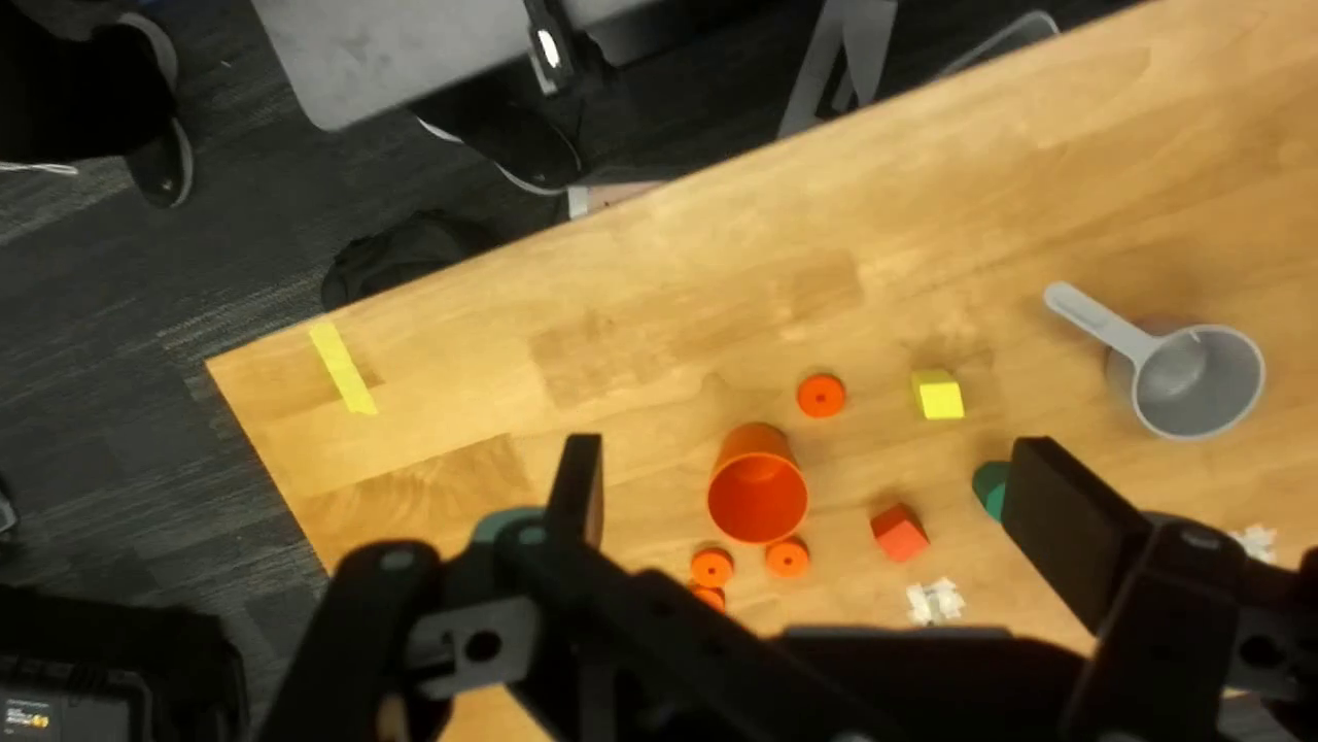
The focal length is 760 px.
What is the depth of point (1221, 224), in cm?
54.6
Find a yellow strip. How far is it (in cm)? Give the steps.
Pixel: (345, 369)
Opposite edges: (318, 323), (366, 415)
Size in the image = √((366 − 318)² + (415 − 323)²) = 104 px
Physical size ≈ 8.8 cm
Depth = focal length × physical size ÷ size in the image = 760 × 8.8 ÷ 104 = 64.3 cm
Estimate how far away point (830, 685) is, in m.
0.076
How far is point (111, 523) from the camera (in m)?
1.716
